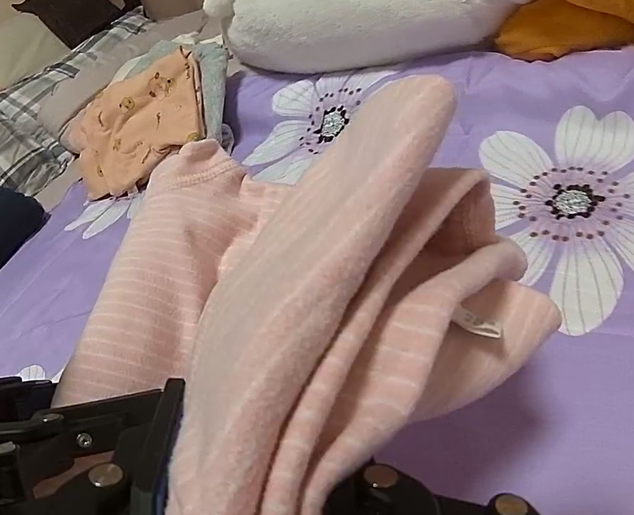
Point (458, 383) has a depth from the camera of 10.7 cm.
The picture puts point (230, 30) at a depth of 57.6 cm.
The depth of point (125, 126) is 62.0 cm.
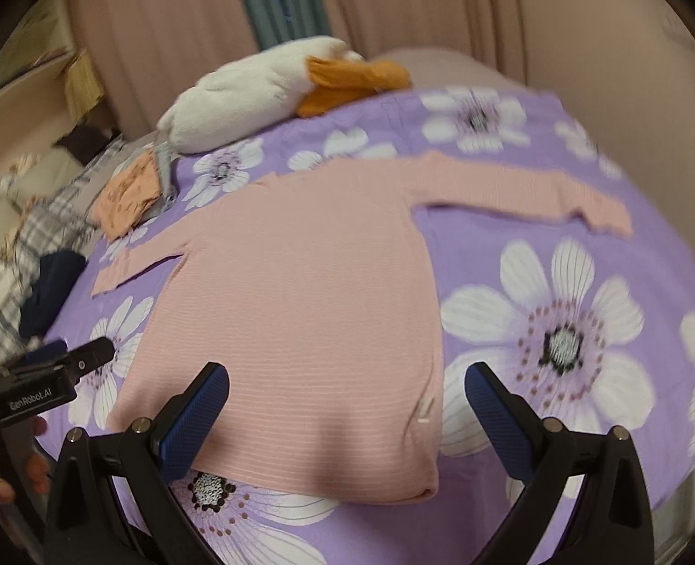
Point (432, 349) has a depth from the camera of 22.3 cm.
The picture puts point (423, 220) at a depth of 33.5 cm.
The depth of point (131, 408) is 24.3 cm.
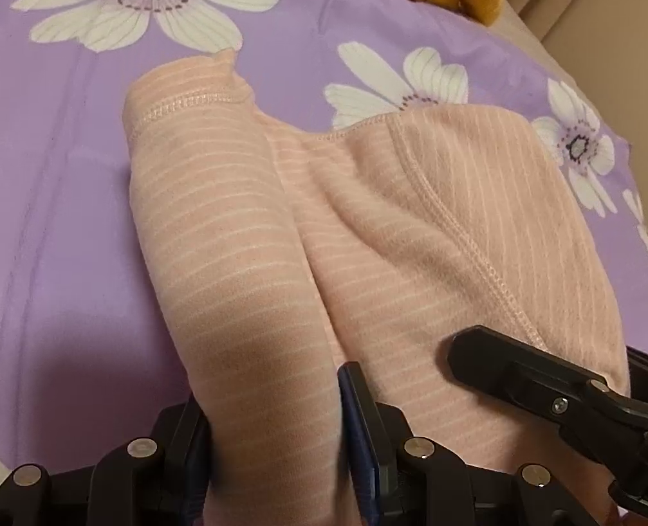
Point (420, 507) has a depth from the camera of 6.6 cm.
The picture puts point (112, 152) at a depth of 17.6 cm.
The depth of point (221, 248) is 9.8 cm.
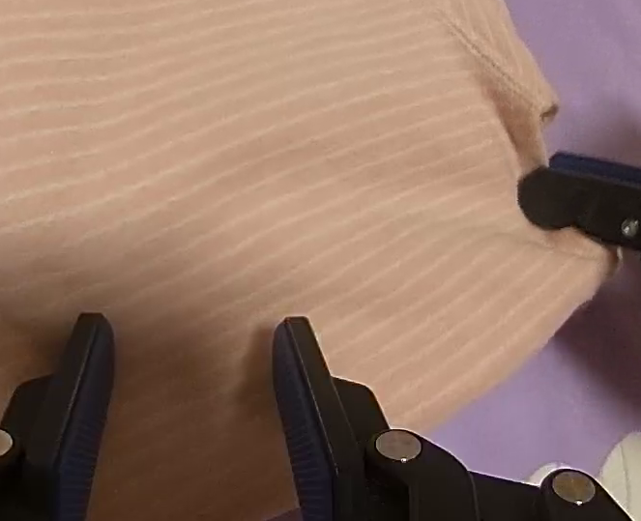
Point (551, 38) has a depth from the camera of 25.4 cm.
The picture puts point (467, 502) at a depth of 7.5 cm.
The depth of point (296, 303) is 13.1 cm.
